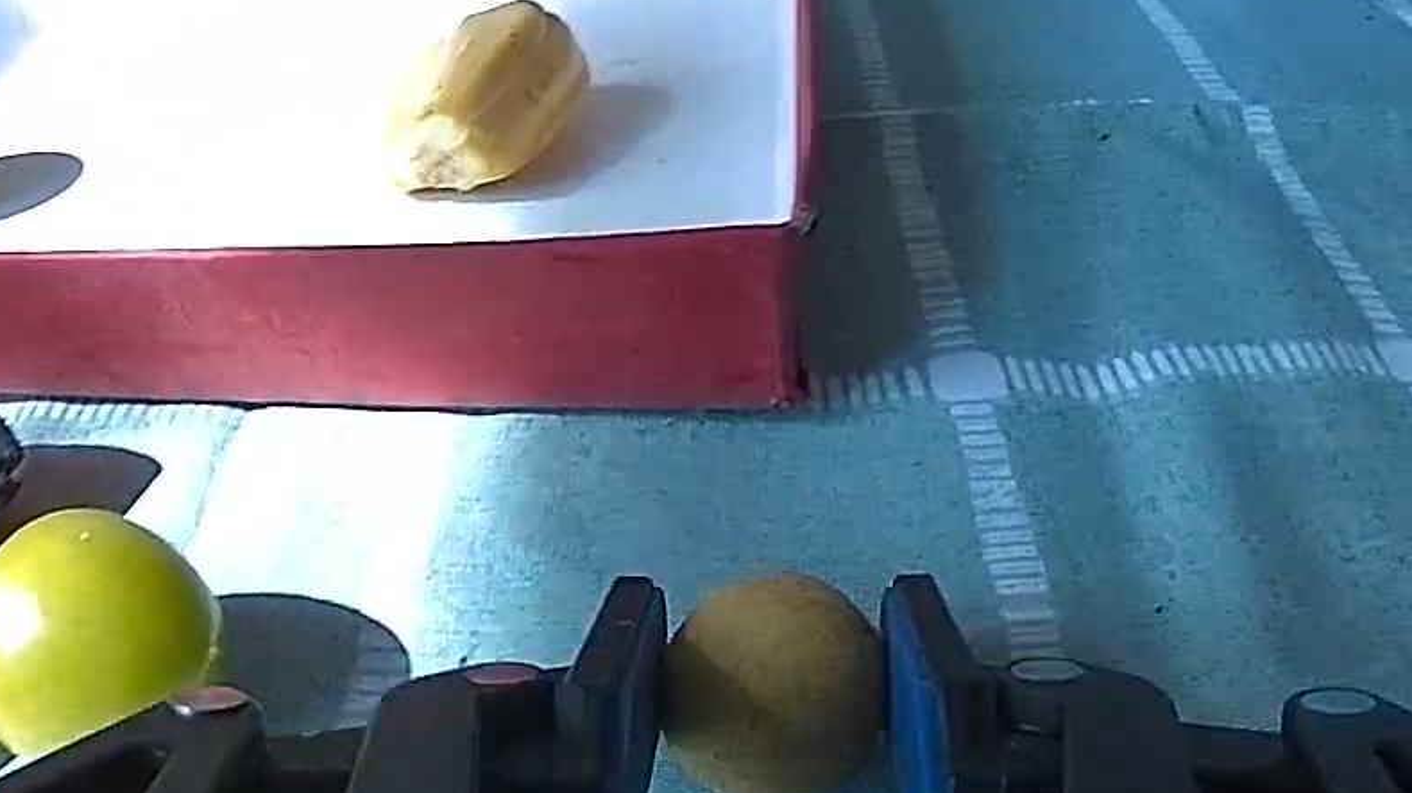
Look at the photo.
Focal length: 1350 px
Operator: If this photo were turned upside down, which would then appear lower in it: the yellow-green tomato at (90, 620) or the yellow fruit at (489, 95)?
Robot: the yellow fruit
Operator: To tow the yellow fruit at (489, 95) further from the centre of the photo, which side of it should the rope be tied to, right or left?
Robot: left
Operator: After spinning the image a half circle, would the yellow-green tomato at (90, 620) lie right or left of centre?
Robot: right
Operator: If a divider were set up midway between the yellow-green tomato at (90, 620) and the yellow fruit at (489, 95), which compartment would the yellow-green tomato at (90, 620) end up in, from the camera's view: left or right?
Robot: left
